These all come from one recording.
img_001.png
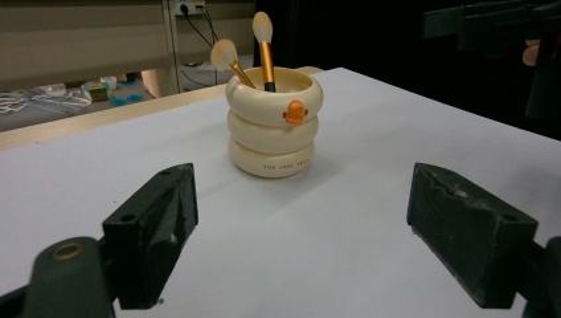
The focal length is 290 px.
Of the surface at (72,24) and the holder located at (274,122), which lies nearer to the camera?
I'd say the holder located at (274,122).
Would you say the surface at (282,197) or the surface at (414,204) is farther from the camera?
It would be the surface at (282,197).
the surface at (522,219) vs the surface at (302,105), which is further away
the surface at (302,105)
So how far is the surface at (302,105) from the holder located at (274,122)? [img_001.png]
That's roughly 3.1 cm.
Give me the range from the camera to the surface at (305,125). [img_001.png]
Its depth is about 29.6 cm.
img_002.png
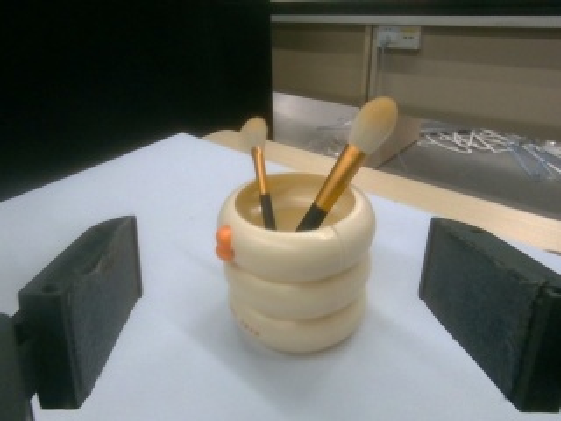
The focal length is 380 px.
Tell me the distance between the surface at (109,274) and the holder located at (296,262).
approx 15.0 cm
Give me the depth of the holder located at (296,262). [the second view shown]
The depth is 22.0 cm.
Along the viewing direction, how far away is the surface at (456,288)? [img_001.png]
Its depth is about 22.8 cm.
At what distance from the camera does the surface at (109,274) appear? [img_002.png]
The depth is 7.7 cm.
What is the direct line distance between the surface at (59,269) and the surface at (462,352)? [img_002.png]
roughly 27.5 cm
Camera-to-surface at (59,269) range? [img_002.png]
It's 6.7 cm away.
